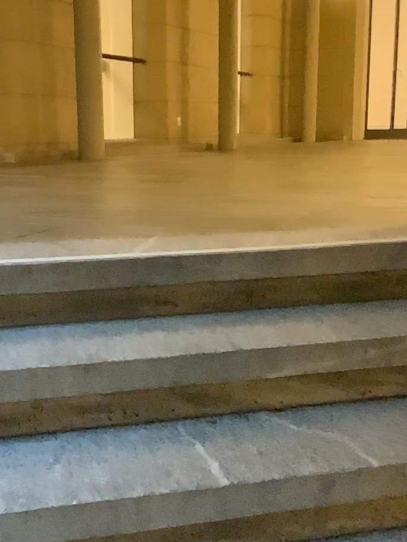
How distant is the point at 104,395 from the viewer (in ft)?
6.17

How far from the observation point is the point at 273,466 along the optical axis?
5.53 feet

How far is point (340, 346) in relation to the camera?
2.04 m

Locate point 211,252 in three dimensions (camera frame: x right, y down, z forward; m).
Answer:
(0.02, -0.04, 2.27)

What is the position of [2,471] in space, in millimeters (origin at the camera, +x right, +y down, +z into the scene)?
(-361, 357, 1665)

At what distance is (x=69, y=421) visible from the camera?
186 centimetres

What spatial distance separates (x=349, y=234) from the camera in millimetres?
2533

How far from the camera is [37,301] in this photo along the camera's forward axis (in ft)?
6.98

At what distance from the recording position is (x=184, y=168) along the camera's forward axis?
16.3 ft

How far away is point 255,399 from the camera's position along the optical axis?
1986 mm

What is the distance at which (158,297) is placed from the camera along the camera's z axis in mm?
2230
